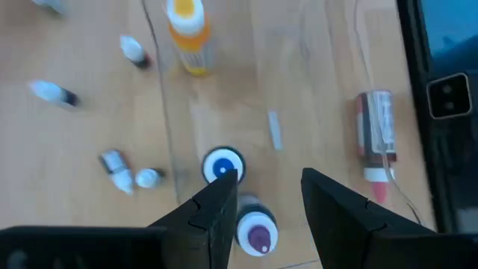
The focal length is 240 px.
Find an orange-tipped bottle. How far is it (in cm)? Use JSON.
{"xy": [190, 27], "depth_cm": 18.4}
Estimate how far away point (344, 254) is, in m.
0.067
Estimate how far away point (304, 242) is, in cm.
26.3
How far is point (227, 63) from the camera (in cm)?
28.2
